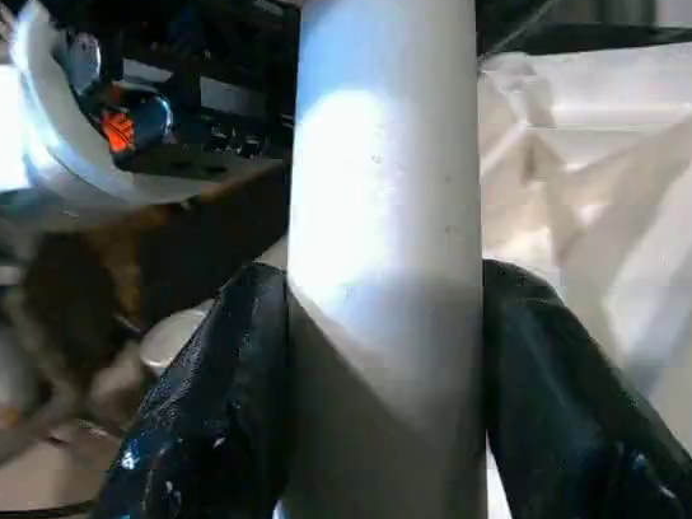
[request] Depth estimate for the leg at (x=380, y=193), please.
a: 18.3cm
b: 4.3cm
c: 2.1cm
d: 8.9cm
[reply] d: 8.9cm
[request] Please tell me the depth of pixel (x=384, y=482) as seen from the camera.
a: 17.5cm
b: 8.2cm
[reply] b: 8.2cm
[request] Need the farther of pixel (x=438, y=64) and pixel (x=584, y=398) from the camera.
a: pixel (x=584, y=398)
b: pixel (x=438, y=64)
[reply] b: pixel (x=438, y=64)
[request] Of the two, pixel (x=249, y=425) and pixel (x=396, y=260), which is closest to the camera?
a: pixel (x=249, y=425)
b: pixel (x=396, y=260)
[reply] a: pixel (x=249, y=425)
